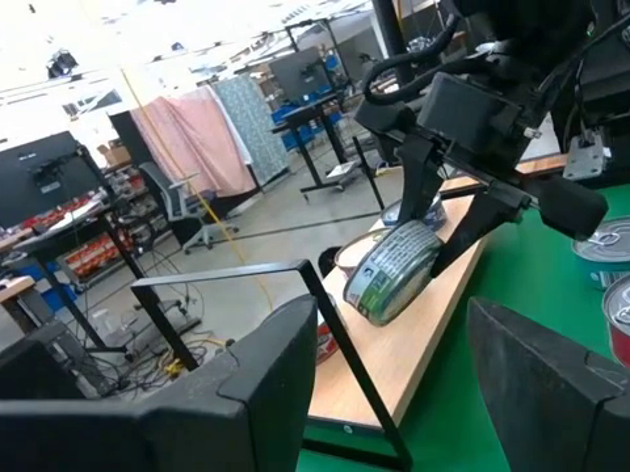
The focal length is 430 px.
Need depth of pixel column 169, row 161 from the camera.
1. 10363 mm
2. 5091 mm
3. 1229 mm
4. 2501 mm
2
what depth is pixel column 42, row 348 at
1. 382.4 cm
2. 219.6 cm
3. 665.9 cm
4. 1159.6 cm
2
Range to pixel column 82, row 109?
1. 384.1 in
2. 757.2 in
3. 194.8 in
3
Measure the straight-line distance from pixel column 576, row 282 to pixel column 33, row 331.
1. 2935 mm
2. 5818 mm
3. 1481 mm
1
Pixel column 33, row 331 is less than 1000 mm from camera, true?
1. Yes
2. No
2
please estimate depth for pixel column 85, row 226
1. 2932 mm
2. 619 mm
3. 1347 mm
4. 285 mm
1
